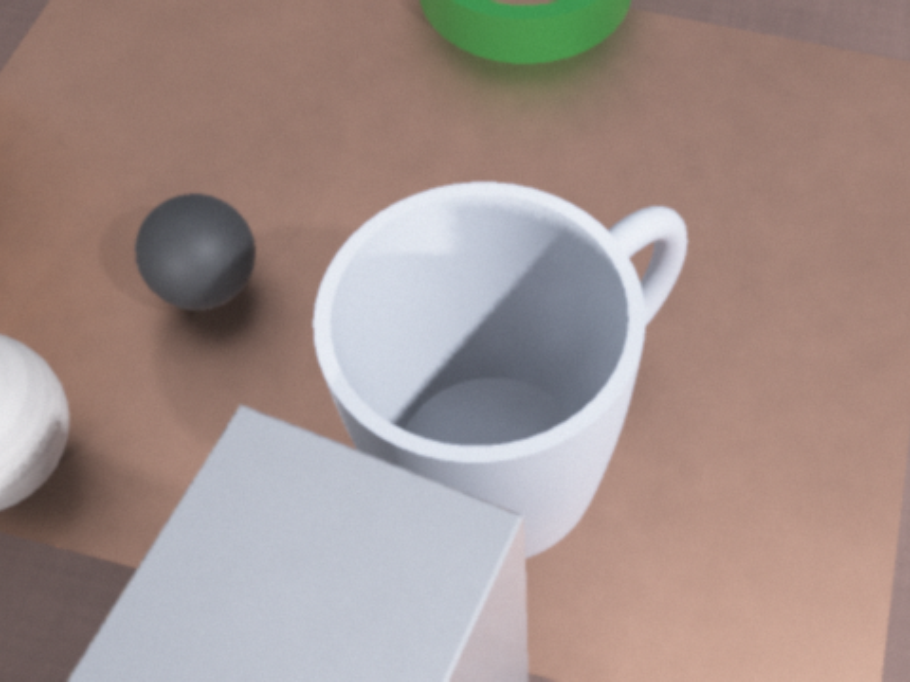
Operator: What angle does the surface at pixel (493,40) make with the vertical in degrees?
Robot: 0
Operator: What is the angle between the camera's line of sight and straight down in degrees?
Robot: 31
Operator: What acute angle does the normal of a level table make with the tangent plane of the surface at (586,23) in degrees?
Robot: 0
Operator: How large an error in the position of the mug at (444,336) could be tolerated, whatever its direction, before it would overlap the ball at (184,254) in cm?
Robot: 7
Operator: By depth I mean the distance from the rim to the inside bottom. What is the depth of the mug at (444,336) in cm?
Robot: 9
